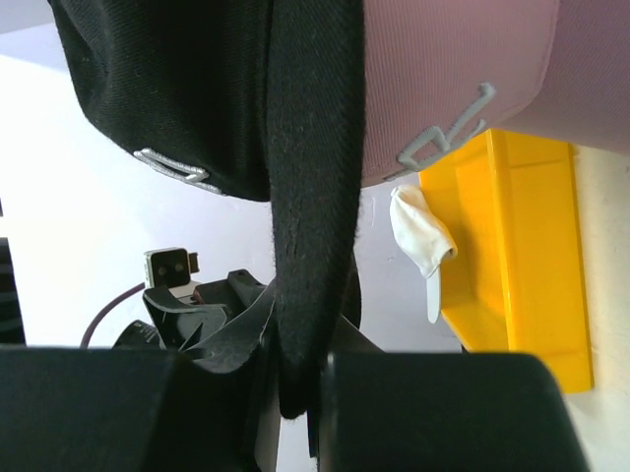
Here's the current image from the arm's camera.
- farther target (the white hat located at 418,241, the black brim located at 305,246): the white hat
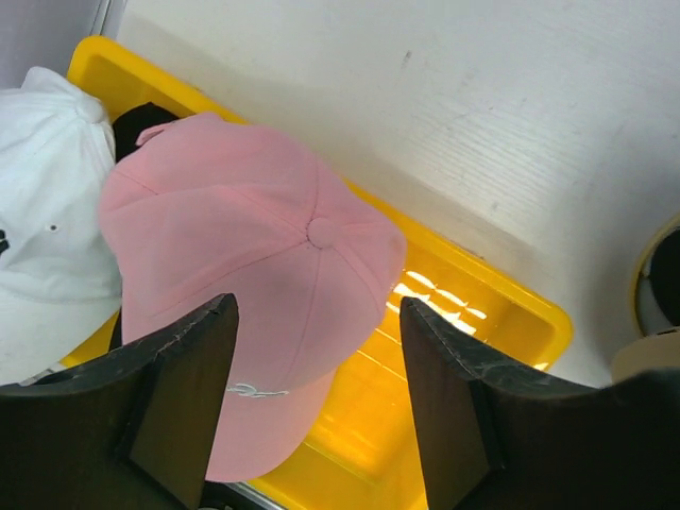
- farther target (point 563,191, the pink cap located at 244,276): point 563,191
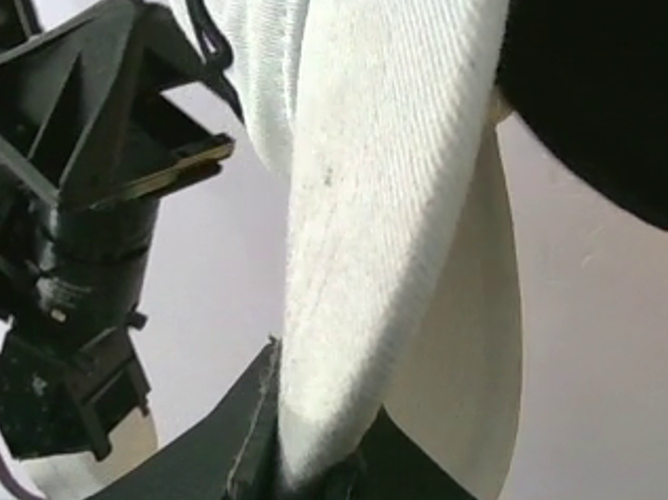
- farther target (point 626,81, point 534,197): point 534,197
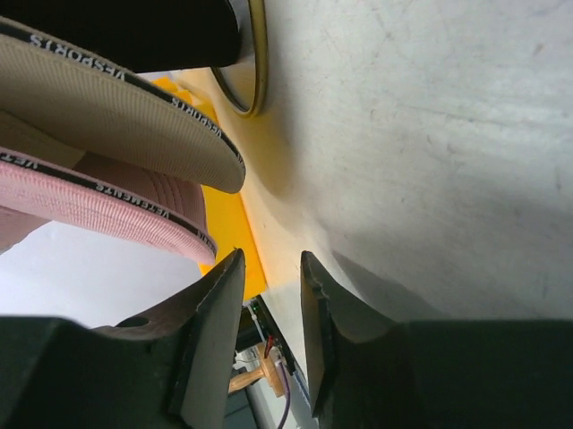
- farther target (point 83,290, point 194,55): point 83,290
